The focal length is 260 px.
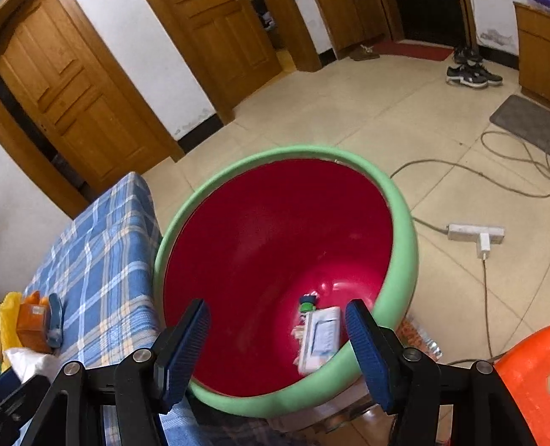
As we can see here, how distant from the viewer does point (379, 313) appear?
4.60 inches

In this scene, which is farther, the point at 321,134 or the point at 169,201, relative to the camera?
the point at 169,201

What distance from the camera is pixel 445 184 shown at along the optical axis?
762mm

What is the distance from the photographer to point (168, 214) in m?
1.363

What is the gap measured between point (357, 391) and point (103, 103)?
6.937ft

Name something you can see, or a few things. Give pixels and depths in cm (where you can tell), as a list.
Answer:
- small white pack (320, 337)
- white power strip (476, 234): 56.9 cm

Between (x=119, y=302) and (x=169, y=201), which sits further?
(x=169, y=201)

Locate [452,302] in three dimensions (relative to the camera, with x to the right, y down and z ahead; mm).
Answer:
(455, 198, 533)

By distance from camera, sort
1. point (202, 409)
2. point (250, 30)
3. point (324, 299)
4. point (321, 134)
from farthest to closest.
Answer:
point (250, 30)
point (321, 134)
point (324, 299)
point (202, 409)

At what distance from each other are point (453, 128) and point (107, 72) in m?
2.088

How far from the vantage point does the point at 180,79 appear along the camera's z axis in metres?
1.467

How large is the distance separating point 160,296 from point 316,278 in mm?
252

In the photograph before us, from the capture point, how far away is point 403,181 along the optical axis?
2.780ft

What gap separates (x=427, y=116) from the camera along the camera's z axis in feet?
3.352

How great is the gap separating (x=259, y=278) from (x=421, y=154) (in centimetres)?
87.3

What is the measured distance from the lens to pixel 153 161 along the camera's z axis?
188.8cm

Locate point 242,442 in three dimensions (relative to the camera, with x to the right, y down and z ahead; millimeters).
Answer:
(-27, 173, 151)

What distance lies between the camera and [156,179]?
174.4 centimetres
